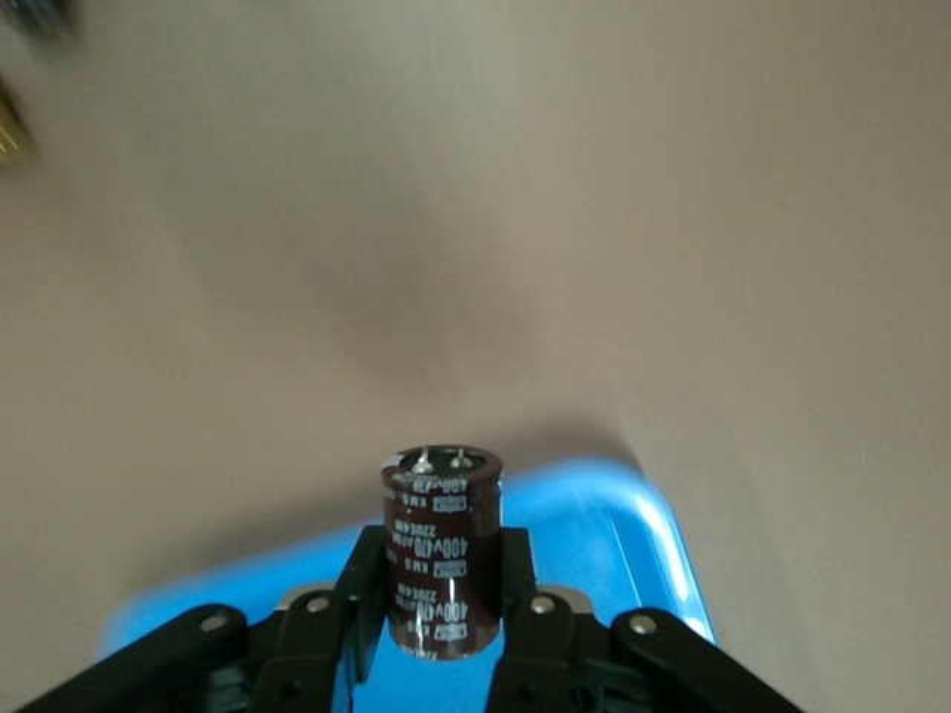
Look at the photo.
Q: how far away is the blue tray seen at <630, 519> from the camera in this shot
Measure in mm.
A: Approx. 239 millimetres.
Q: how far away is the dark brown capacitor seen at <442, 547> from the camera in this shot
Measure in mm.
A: Approx. 133 millimetres.
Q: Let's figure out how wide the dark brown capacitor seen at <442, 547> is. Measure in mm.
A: Approx. 28 millimetres.
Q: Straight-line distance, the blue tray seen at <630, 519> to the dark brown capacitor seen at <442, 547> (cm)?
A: Approx. 13.0 centimetres.
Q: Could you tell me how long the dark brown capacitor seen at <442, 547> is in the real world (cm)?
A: Approx. 5.1 centimetres.
